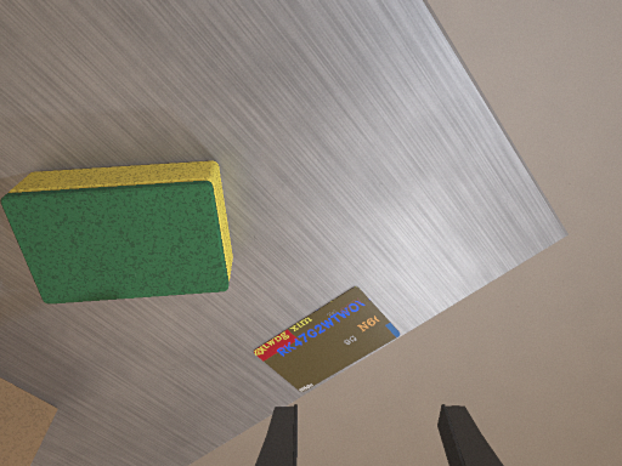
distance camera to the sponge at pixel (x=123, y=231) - 22.5 cm
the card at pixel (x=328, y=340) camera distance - 31.1 cm
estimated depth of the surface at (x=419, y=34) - 21.7 cm
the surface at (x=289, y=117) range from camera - 23.3 cm
